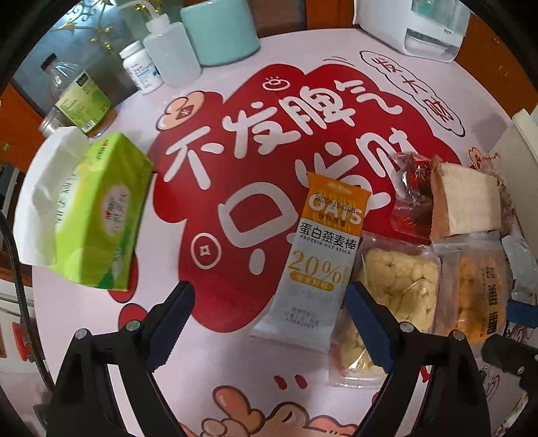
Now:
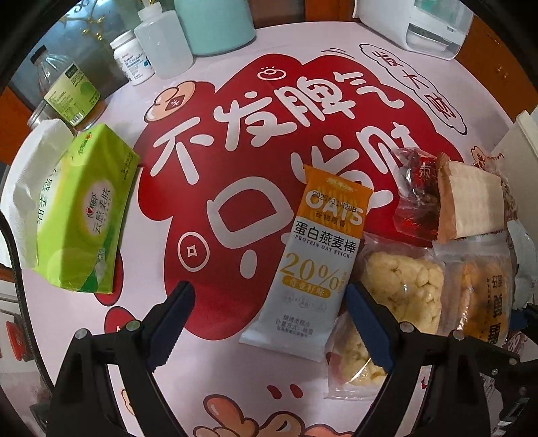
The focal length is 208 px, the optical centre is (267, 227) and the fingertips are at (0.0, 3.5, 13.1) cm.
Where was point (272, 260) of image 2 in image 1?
[279, 257]
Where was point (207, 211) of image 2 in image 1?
[218, 214]
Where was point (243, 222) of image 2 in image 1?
[252, 224]
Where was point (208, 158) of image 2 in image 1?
[219, 165]
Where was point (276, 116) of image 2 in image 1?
[281, 125]
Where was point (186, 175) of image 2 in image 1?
[198, 181]
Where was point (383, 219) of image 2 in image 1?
[381, 219]
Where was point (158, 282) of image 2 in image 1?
[172, 280]
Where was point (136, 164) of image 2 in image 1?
[150, 170]
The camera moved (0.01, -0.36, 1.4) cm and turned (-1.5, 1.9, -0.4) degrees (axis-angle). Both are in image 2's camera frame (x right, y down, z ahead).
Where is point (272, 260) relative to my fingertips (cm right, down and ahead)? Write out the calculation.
Match in image 1: (279, 257)
Lens distortion: small
Without the rotation = (279, 257) rotated by (1.5, -1.9, 0.4) degrees = (272, 251)
Disparity in y = 251 − 260 = -9 px, too small to triangulate
Estimated depth ≈ 13.8 cm
Right of the camera = (x − centre x) × depth ÷ focal length = (272 − 267) × 13.8 ÷ 208 = 0.3 cm
Down from the camera = (y − centre y) × depth ÷ focal length = (260 − 227) × 13.8 ÷ 208 = 2.2 cm
From the fingertips = (right, down, depth) − fingertips = (0.3, 2.2, 13.8) − (0.0, 3.5, 13.1) = (0.3, -1.3, 0.7) cm
Between the fingers? maybe
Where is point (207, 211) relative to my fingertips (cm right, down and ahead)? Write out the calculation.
Match in image 1: (218, 214)
Lens distortion: small
Without the rotation = (218, 214) rotated by (1.5, -1.9, 0.4) degrees = (211, 208)
Disparity in x = 211 − 207 = 4 px, too small to triangulate
Estimated depth ≈ 15.2 cm
Right of the camera ≈ -4.6 cm
Down from the camera ≈ -1.2 cm
From the fingertips = (right, down, depth) − fingertips = (-4.6, -1.2, 15.2) − (0.0, 3.5, 13.1) = (-4.6, -4.7, 2.1) cm
Between the fingers? no
